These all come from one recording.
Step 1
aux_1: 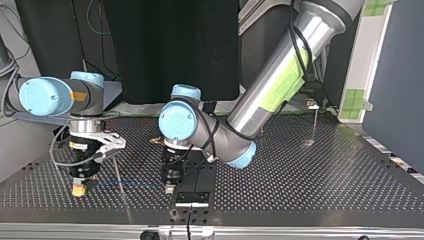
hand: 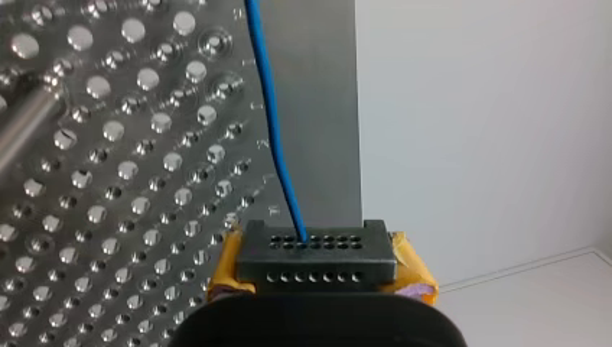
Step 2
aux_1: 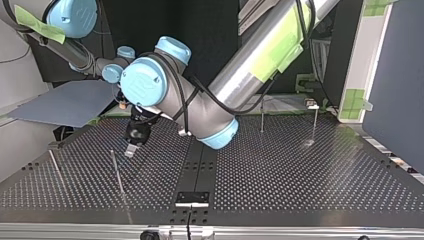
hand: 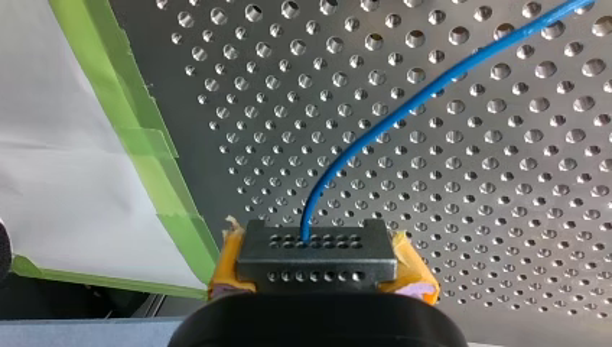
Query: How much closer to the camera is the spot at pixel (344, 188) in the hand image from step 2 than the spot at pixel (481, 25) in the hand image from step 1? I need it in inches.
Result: 22.5 inches
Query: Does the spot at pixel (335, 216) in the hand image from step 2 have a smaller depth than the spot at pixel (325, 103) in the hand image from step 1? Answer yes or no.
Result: no
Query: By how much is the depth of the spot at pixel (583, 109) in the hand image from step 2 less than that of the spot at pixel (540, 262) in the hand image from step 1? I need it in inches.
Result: 45.8 inches
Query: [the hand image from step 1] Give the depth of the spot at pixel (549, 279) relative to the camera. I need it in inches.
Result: 52.3 inches
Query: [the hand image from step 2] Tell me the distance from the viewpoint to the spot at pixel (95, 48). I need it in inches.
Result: 10.5 inches
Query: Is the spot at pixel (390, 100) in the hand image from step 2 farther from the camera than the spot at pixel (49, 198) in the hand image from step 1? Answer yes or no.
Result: yes
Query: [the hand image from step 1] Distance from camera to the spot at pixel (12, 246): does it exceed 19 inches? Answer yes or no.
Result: no
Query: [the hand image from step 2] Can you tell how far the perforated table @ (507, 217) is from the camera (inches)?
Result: 11.1 inches
